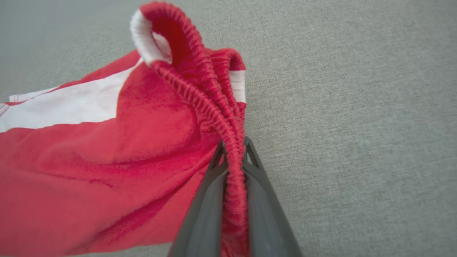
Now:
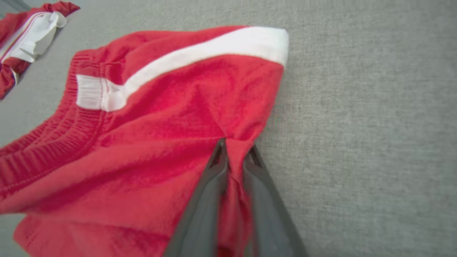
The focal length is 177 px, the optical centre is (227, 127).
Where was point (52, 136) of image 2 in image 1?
out of view
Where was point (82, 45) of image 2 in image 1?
out of view
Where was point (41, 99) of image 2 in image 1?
out of view
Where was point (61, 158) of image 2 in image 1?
out of view
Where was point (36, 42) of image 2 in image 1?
out of view
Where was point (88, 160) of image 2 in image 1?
out of view
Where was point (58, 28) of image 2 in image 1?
out of view
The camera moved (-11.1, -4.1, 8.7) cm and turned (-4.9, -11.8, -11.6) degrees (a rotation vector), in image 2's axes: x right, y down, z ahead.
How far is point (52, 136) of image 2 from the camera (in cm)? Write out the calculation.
In image 1: out of view, so can't triangulate
Depth ≈ 12.2 cm
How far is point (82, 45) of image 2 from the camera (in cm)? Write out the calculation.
In image 1: out of view, so can't triangulate
Depth ≈ 23.9 cm
